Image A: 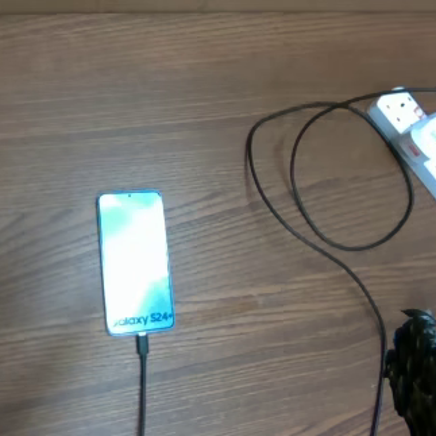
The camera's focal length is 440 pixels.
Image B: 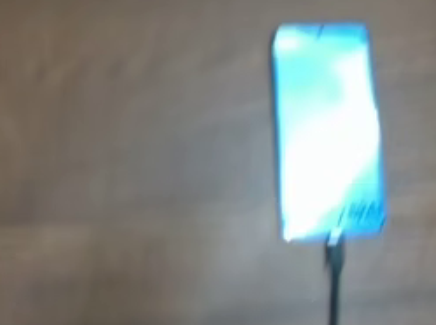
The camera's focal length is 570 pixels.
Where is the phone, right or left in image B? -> right
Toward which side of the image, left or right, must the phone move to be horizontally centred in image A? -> right
